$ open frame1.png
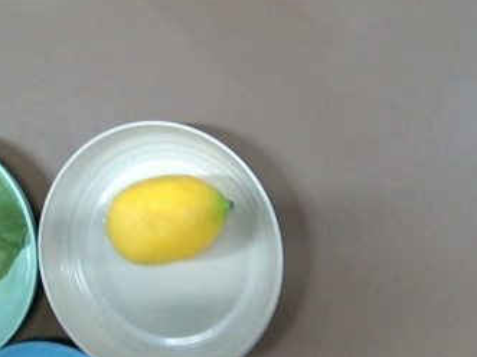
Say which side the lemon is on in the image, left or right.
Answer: Left
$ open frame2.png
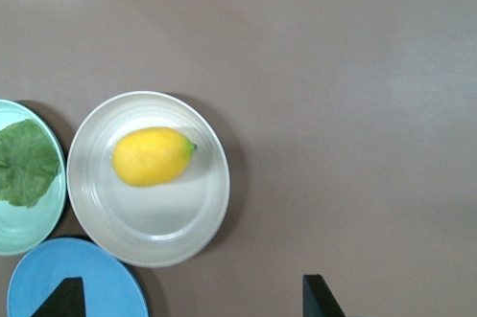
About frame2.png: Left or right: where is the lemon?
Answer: Left
